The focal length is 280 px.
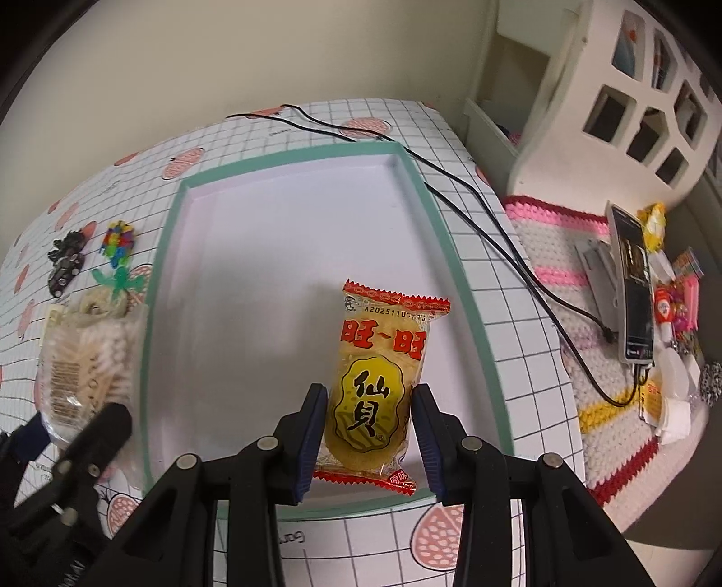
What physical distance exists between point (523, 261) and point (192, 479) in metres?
0.267

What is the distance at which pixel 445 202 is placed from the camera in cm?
24.9

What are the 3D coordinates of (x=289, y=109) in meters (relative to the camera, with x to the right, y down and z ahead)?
(-0.120, -0.330, 0.337)

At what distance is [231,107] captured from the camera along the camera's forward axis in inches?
13.64

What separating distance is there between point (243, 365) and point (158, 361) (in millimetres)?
74

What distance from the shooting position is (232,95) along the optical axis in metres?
0.328

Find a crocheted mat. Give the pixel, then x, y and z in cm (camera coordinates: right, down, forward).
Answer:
[590, 359], at (20.6, 3.8, 19.1)

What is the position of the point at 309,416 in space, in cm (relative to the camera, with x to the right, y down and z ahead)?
(-2.0, 3.6, 9.5)

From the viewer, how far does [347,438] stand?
11.3 centimetres

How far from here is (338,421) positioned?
0.115m

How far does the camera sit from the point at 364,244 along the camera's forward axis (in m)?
0.219

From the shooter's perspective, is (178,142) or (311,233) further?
(178,142)

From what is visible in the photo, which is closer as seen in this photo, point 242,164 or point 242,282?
point 242,282

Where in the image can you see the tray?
(248, 256)

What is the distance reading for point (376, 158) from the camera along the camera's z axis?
0.840 feet

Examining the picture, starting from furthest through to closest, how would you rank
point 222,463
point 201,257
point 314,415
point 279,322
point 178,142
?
point 178,142
point 201,257
point 279,322
point 314,415
point 222,463

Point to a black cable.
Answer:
(496, 216)

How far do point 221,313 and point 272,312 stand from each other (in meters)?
0.042

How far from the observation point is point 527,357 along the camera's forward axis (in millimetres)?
186

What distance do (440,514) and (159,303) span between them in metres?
0.258

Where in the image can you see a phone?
(634,289)
